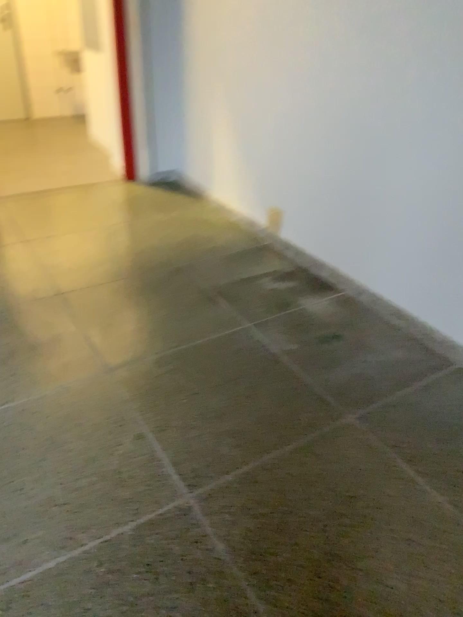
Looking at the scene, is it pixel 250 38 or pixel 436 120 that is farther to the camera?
pixel 250 38

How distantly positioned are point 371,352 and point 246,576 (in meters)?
1.17

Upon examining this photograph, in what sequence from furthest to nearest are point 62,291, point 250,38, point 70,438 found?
1. point 250,38
2. point 62,291
3. point 70,438

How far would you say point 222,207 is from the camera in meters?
3.56

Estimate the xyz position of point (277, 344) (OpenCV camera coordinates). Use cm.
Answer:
(21, 19, 228)

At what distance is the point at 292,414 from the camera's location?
1903 mm

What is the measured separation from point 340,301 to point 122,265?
3.97 feet

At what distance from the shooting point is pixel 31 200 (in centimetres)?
366

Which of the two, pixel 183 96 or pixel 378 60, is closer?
pixel 378 60

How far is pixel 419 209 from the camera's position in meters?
2.17

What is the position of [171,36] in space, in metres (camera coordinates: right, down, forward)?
(-0.40, -1.81, 3.49)

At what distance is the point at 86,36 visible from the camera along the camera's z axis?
3.97 meters

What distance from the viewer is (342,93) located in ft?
7.82

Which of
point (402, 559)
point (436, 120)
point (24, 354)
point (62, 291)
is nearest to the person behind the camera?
point (402, 559)

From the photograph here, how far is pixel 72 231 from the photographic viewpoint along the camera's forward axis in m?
3.24

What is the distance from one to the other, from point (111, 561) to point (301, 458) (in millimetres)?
679

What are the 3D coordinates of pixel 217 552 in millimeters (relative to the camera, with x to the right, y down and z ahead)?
(-38, 698, 1426)

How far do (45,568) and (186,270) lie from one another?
1745mm

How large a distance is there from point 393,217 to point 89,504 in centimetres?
171

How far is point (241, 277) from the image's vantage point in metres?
2.81

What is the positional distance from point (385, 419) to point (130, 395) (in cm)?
97

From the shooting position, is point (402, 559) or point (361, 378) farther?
point (361, 378)

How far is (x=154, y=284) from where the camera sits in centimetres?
270
